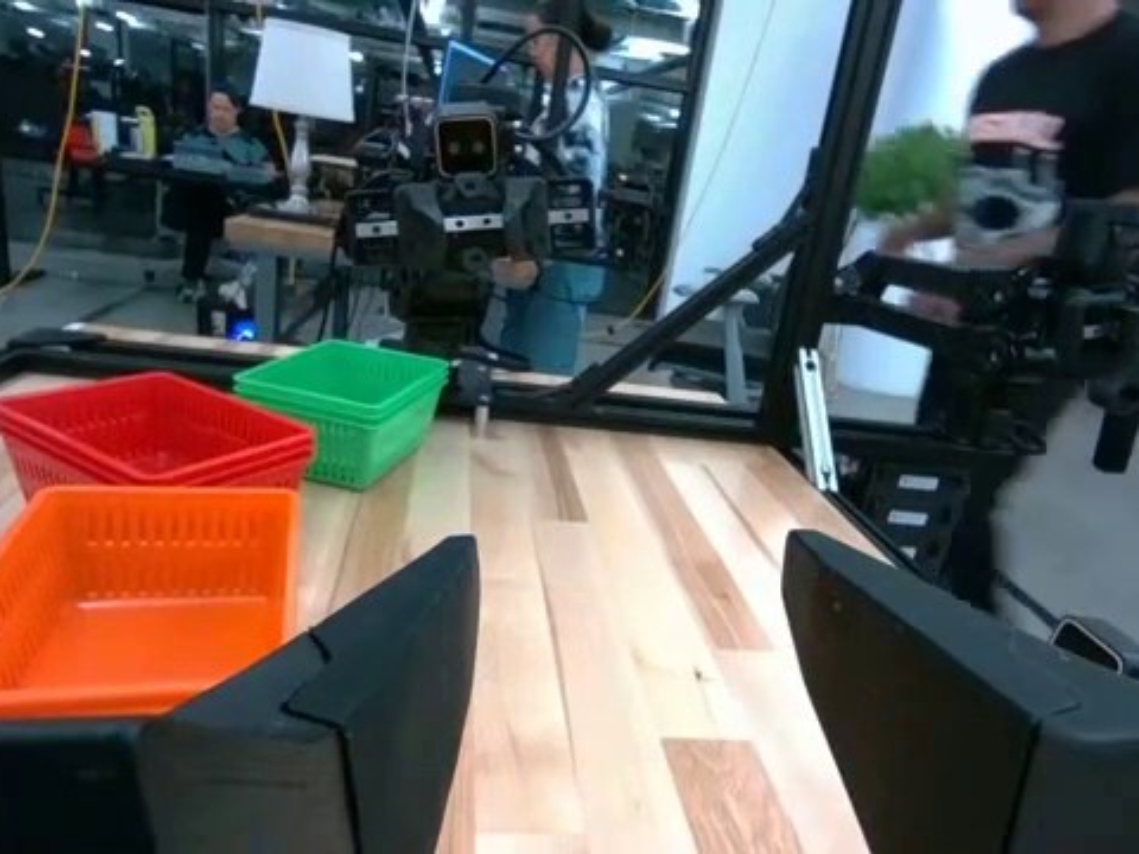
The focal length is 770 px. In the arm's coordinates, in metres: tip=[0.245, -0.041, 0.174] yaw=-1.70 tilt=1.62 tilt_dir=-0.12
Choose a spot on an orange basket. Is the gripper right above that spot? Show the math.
Orange basket: at (115, 596)
Where the gripper would land: below the image
Error right in the image ≈ -0.205 m
Error up in the image ≈ 0.232 m
Image right, in the arm's axes = (cos(yaw), sin(yaw)) = (cos(-1.70), sin(-1.70)) = (-0.129, -0.992)
Image up, in the arm's axes = (-sin(yaw), cos(yaw)) = (0.992, -0.129)
Move = error right · image right + error up · image up = -0.205 · (-0.129, -0.992) + 0.232 · (0.992, -0.129) = (0.257, 0.173) m
Target = tip + move = (0.245, -0.041) + (0.257, 0.173) = (0.502, 0.132) m
Length of the move = √(0.257² + 0.173²) = 0.310 m
Lined up (within 0.02 m)? 0.310 ≥ 0.02, so no
